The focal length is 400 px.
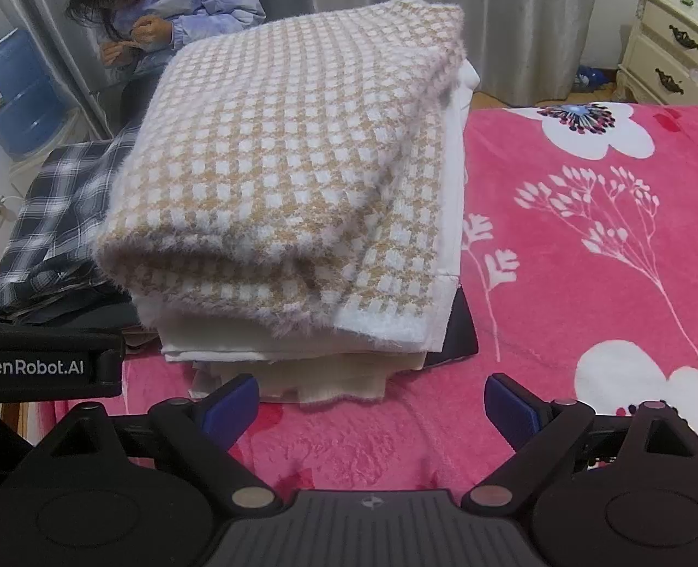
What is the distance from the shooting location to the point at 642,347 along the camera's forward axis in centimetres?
30.9

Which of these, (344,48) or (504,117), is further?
(504,117)

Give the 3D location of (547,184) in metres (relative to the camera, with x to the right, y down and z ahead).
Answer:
(0.227, -0.114, 0.418)

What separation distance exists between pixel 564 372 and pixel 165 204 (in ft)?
1.054

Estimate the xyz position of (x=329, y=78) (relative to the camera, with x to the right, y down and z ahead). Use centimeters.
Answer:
(-1.3, -11.8, 21.4)

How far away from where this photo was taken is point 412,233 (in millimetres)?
217

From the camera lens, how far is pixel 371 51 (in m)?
0.232

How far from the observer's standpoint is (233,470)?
0.065m

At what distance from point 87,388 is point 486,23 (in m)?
1.496

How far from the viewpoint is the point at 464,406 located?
12.01 inches

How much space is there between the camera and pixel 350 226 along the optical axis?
0.189 metres

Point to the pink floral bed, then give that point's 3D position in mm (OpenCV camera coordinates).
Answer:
(622, 290), at (272, 8, 341)

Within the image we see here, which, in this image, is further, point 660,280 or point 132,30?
point 132,30

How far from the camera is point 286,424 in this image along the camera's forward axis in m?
0.315

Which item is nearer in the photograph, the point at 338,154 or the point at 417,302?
the point at 338,154

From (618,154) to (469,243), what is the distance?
0.285 meters

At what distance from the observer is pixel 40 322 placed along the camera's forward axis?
0.296 meters

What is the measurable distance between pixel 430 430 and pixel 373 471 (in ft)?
0.182
